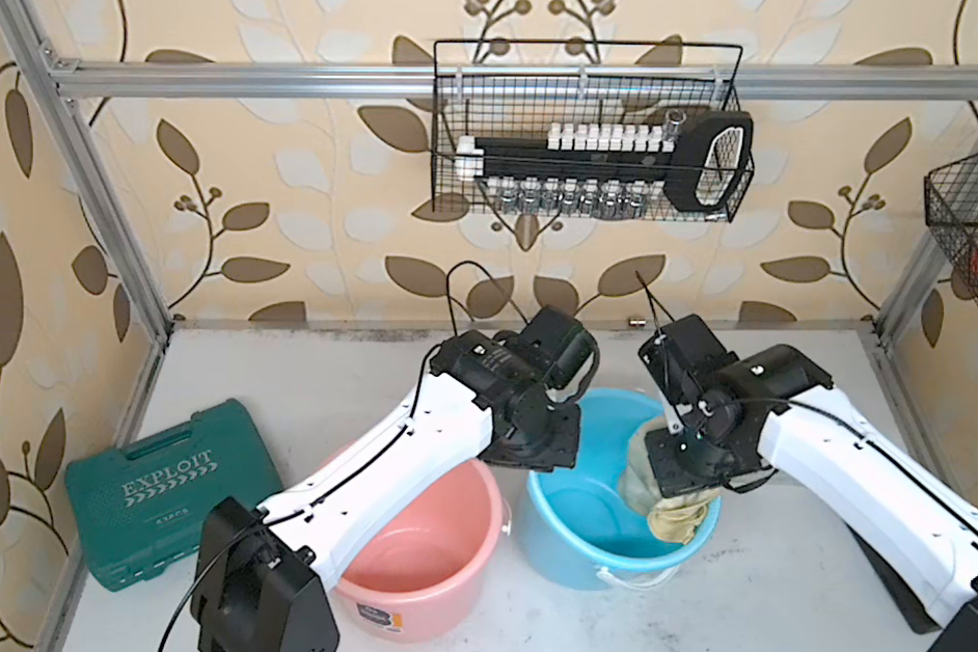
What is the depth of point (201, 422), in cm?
105.9
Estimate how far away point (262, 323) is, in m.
1.248
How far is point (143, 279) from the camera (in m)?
1.180
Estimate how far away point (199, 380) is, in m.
1.208
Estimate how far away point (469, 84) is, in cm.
92.1
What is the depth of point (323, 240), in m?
1.138
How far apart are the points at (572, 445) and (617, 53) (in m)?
0.502
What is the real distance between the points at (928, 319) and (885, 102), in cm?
37.8
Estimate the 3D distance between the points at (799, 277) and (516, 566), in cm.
64.2
